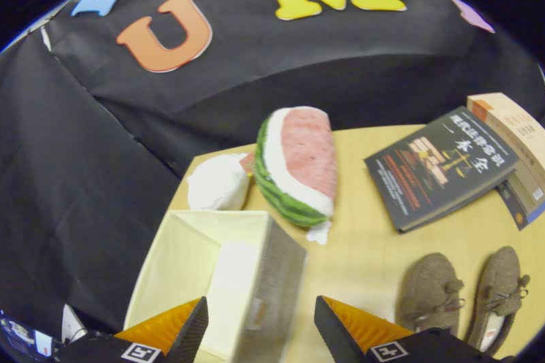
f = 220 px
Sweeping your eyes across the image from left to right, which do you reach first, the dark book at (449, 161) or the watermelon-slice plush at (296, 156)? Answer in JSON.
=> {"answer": "the watermelon-slice plush"}
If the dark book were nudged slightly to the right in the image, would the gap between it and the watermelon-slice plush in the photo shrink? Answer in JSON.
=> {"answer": "no"}
